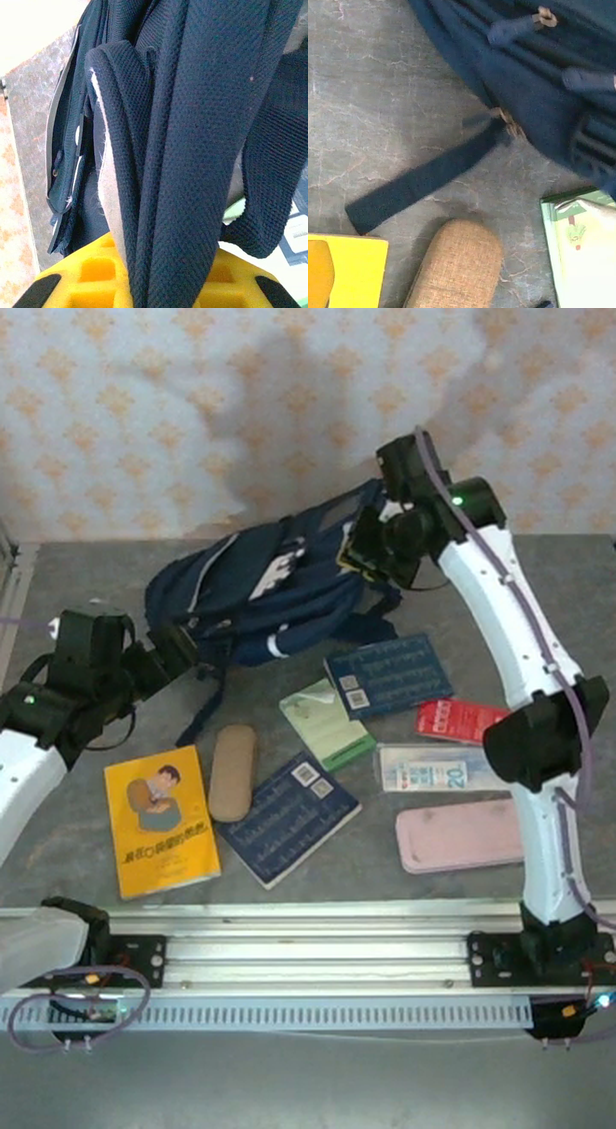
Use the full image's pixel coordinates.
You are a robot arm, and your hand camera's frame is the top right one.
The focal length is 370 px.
To bring the tool in line with the bag @ (612, 29), nudge it right.
Measured from the fingertips, the loose strap @ (426, 179) is 23 cm away.
Aligning the fingers with the bag @ (612, 29), as seen in the wrist camera, takes a vertical move of 2 cm up.
The image puts the bag @ (612, 29) at a depth of 22 cm.
